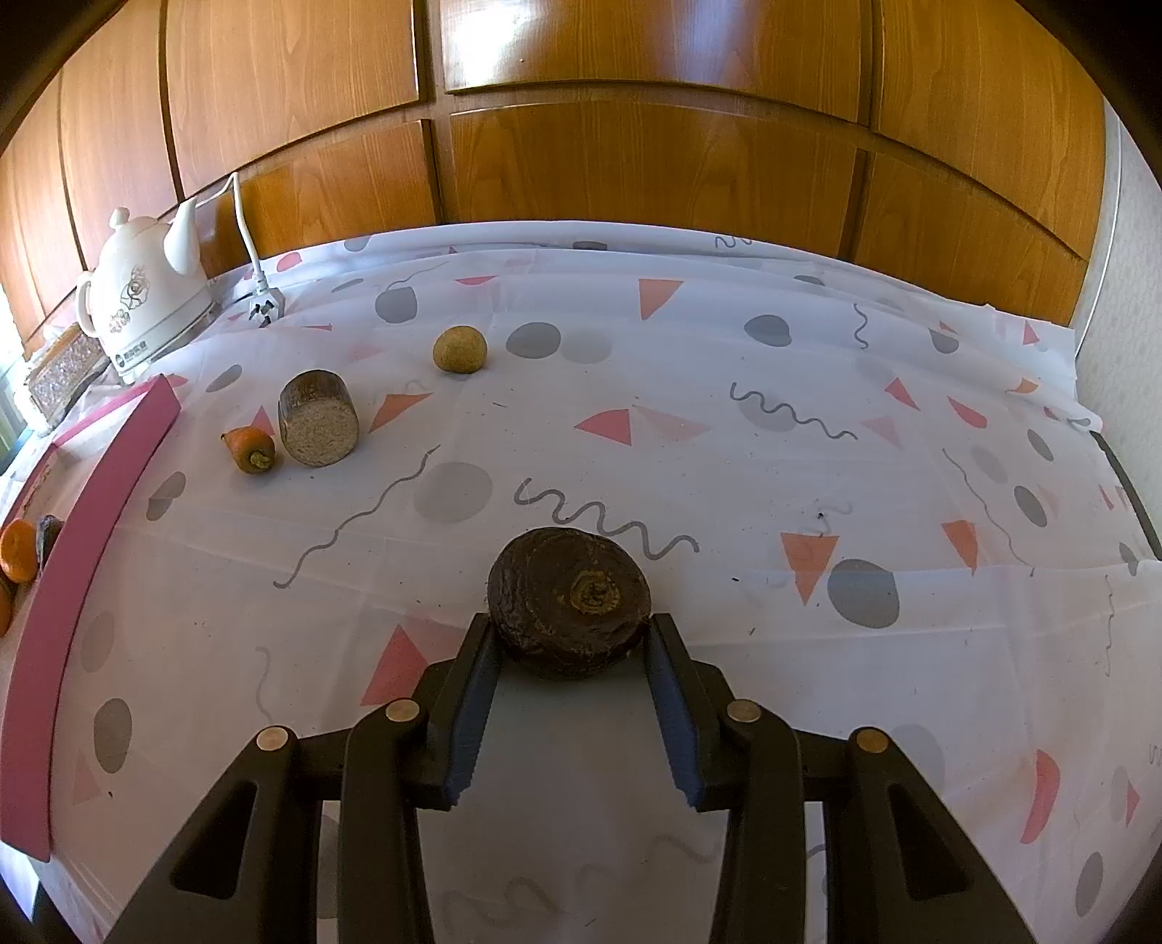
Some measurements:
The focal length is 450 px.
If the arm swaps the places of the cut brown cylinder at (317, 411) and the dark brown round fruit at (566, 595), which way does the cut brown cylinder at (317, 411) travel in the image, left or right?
right
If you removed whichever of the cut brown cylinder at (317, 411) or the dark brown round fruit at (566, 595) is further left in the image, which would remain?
the dark brown round fruit
